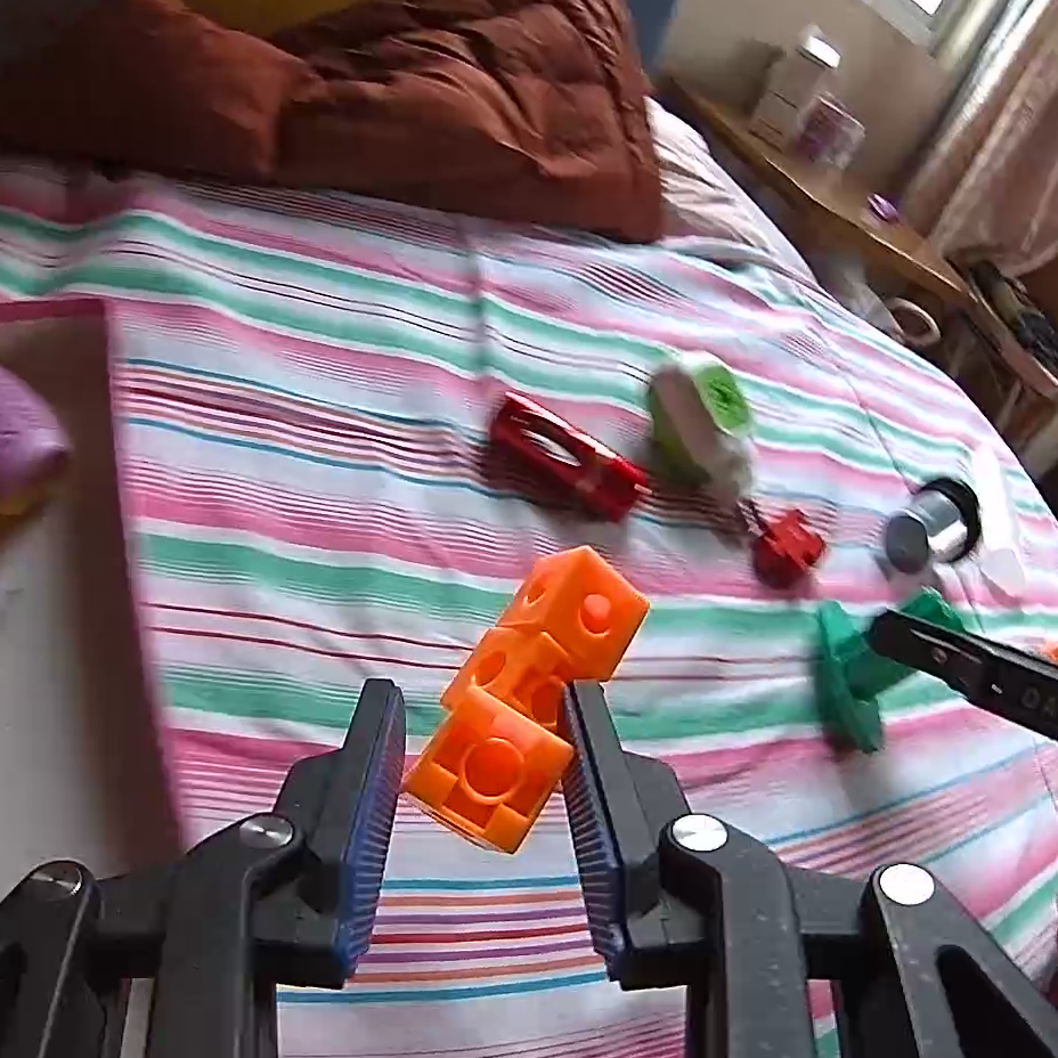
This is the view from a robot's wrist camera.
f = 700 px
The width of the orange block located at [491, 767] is 2.1 centimeters.
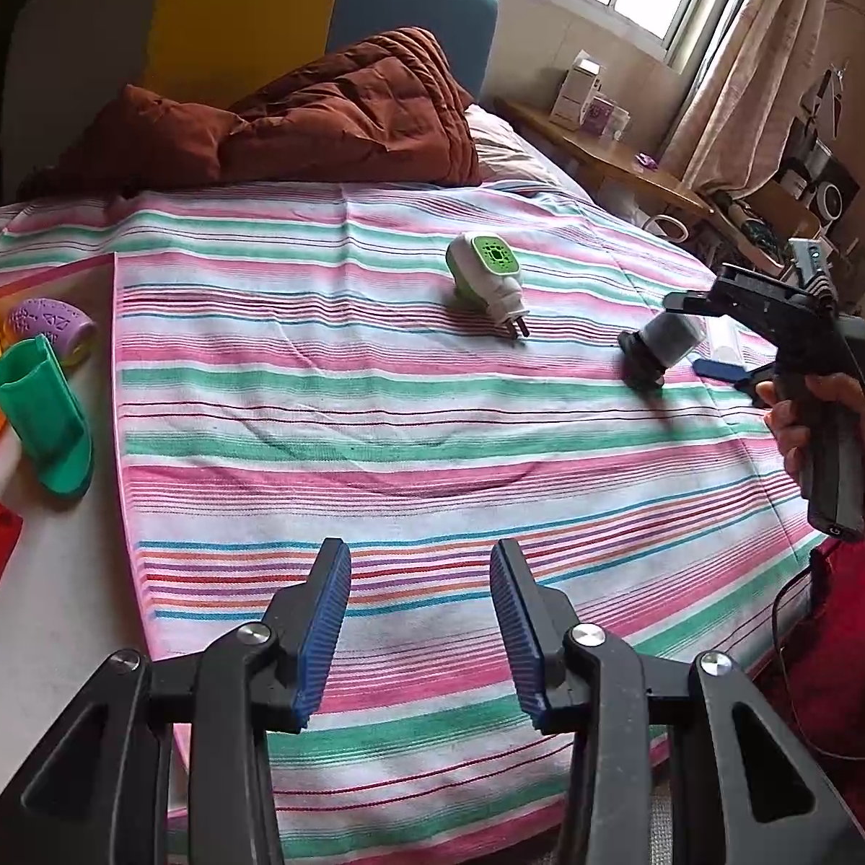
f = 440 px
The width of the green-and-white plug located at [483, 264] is 4.5 centimeters.
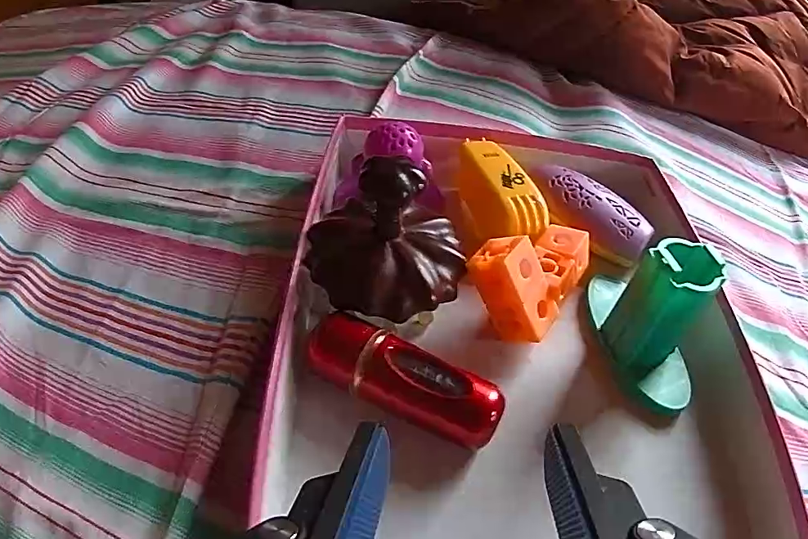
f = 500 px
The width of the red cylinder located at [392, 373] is 2.4 centimeters.
